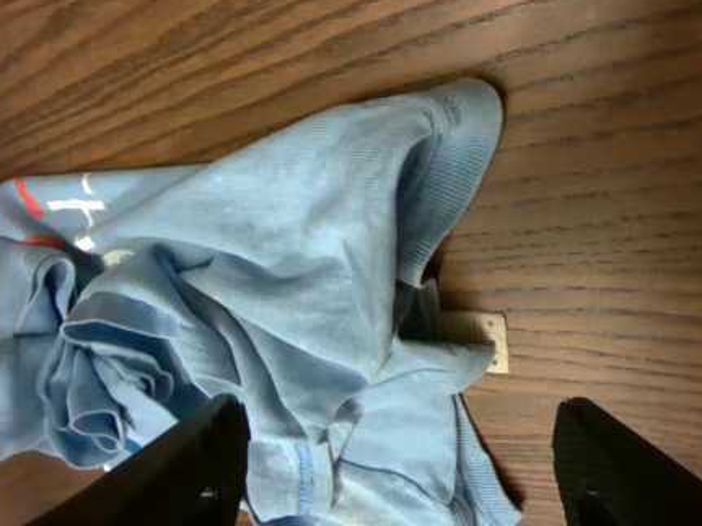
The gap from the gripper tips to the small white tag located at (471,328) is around 10.3 cm.
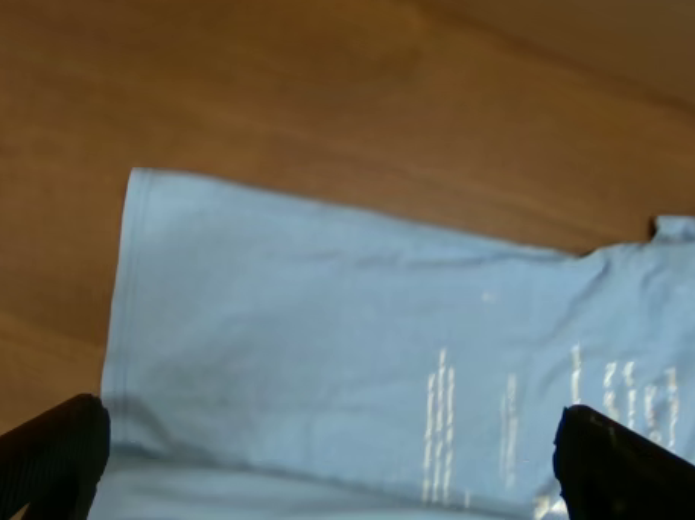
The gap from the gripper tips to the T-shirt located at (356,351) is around 30.4 cm.
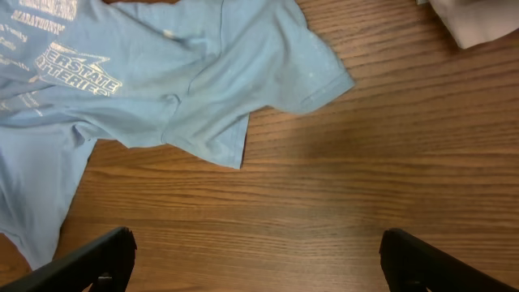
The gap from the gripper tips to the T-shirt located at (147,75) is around 27.3 cm.
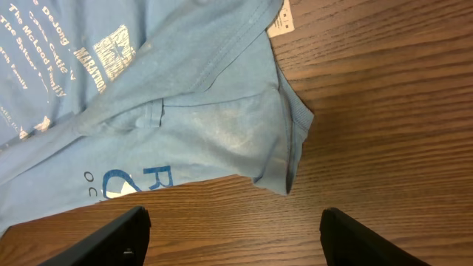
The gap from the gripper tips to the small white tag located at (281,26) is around 16.0 cm.
